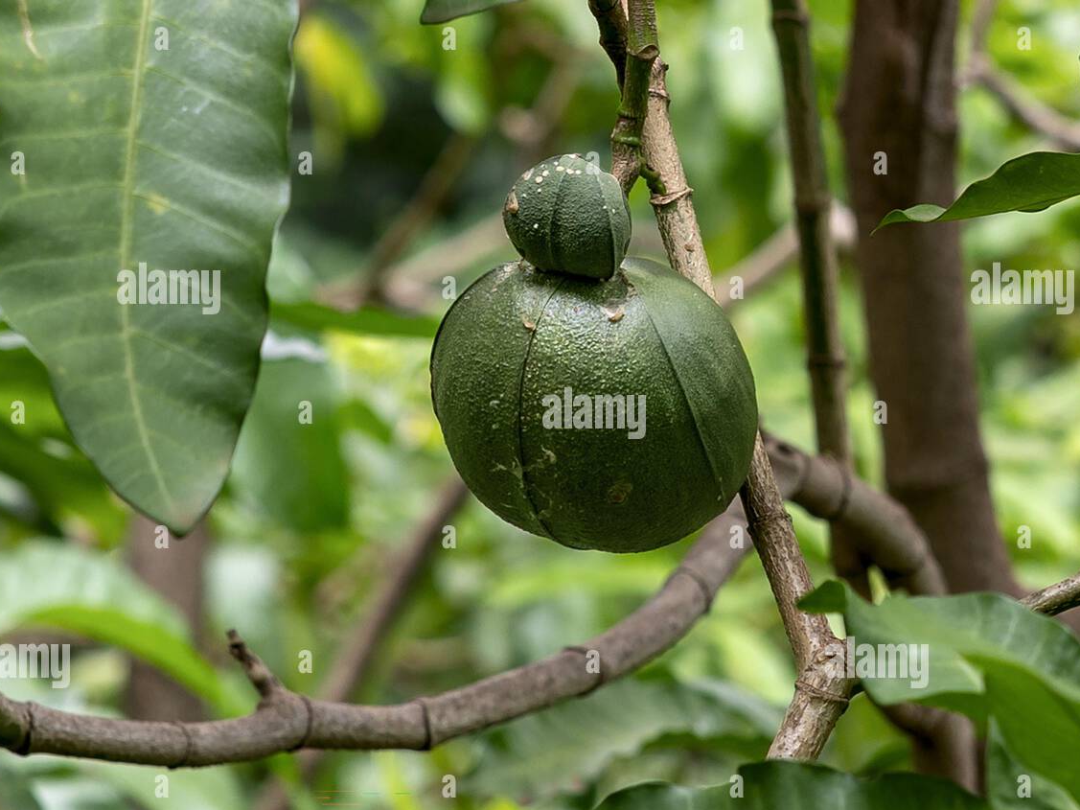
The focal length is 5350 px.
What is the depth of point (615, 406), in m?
1.291
